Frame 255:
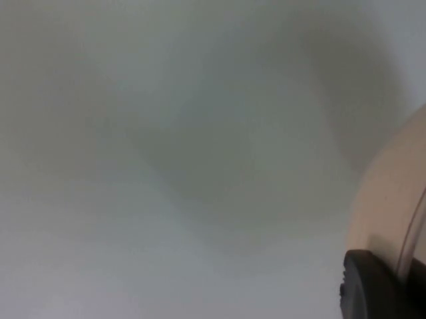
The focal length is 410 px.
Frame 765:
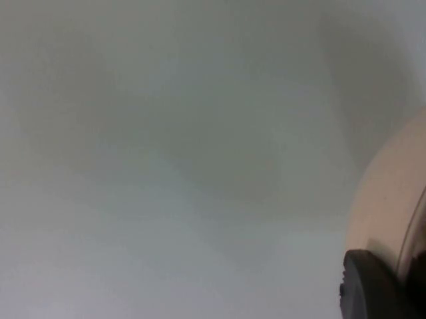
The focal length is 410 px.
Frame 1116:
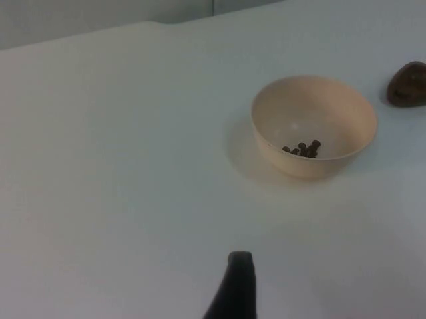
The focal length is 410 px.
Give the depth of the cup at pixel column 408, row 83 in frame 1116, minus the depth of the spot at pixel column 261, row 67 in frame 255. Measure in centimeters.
36.7

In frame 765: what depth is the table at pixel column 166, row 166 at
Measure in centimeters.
23.9

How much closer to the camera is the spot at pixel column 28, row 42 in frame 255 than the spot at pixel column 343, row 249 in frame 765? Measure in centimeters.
4.1

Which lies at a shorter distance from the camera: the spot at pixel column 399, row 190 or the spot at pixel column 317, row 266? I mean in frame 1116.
spot at pixel column 317, row 266

